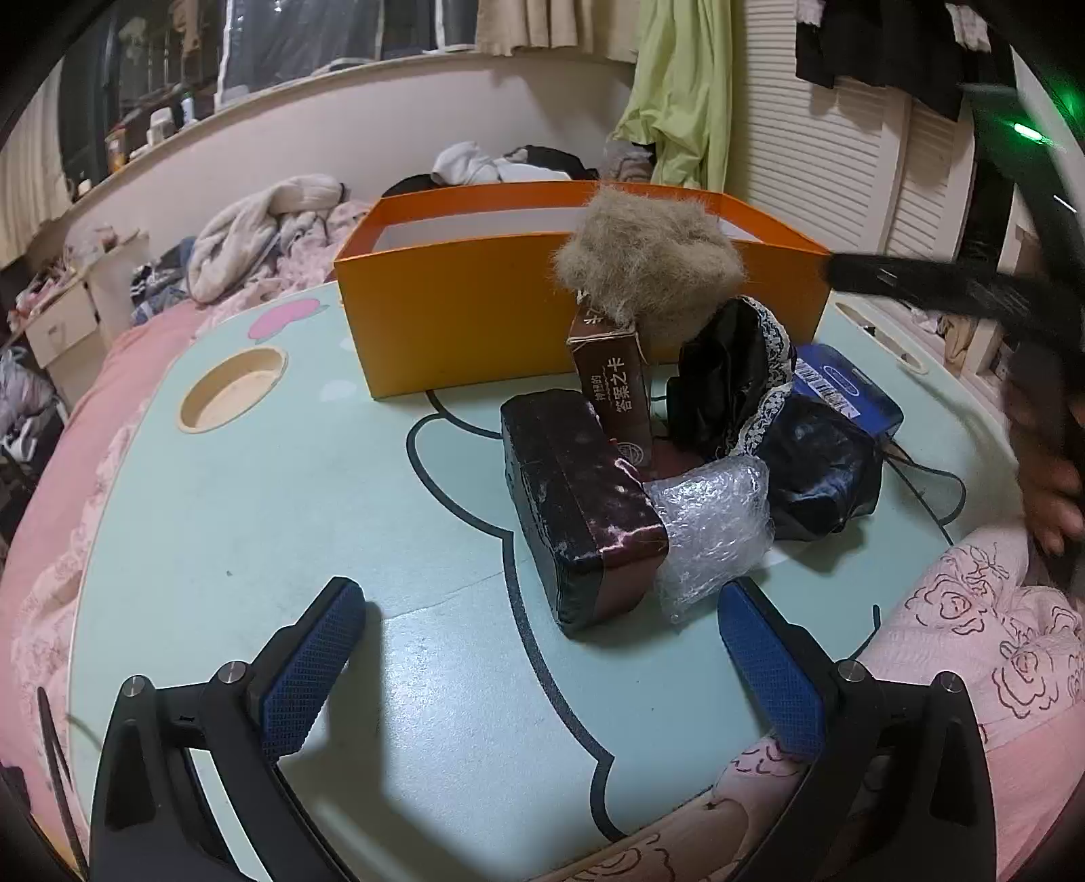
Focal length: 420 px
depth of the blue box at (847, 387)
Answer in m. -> 0.153 m
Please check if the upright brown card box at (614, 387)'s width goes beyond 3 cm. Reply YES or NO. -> NO
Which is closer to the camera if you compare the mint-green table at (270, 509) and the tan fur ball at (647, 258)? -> the tan fur ball
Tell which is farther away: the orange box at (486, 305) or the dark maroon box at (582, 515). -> the orange box
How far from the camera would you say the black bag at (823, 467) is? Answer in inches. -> 4.0 in
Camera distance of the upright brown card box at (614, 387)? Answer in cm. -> 11.8 cm
